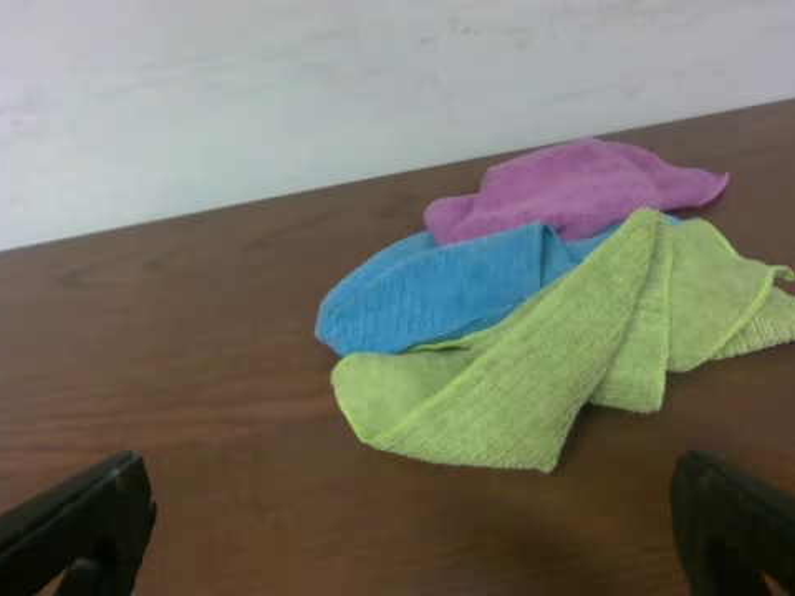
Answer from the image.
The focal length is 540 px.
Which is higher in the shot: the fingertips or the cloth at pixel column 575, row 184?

In the shot, the cloth at pixel column 575, row 184 appears higher than the fingertips.

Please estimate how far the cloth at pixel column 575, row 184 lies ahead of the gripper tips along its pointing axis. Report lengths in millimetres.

Estimated 358 millimetres.

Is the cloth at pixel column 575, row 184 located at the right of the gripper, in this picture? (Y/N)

Y

